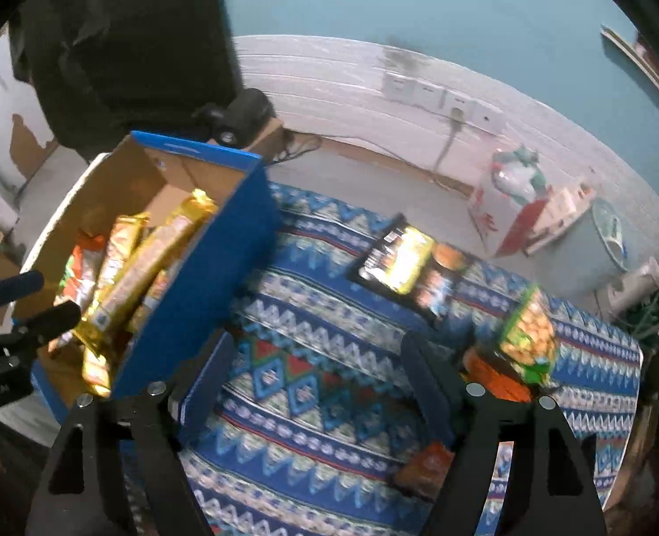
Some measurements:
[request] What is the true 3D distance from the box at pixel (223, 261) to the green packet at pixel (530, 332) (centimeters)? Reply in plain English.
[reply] Straight-line distance, the box at pixel (223, 261) to the green packet at pixel (530, 332): 28.7 centimeters.
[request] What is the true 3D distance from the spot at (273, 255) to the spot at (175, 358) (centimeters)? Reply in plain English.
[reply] Straight-line distance, the spot at (273, 255) to the spot at (175, 358): 15.0 centimeters.
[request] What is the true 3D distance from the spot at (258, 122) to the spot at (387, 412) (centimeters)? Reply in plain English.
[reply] Straight-line distance, the spot at (258, 122) to the spot at (387, 412): 88.0 centimeters.
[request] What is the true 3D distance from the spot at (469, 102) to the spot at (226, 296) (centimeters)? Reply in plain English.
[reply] Straight-line distance, the spot at (469, 102) to the spot at (226, 296): 72.9 centimeters.
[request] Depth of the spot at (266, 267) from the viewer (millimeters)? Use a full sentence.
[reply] Looking through the camera, the spot at (266, 267) is about 289 millimeters away.
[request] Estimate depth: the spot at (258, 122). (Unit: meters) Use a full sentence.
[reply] Along the camera's viewing axis, the spot at (258, 122) is 0.790 meters out.
